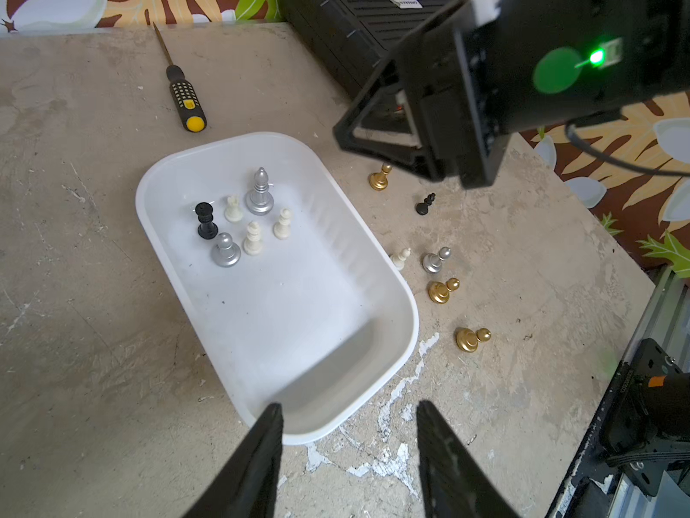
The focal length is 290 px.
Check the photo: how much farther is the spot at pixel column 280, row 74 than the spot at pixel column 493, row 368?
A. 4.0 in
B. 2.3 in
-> A.
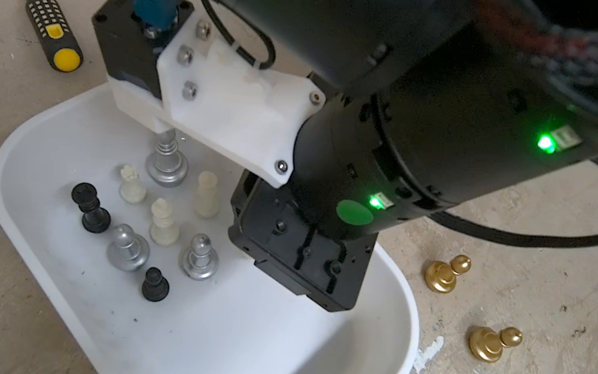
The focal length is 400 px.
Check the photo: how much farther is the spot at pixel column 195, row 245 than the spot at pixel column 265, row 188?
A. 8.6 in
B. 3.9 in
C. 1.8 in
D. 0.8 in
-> B.
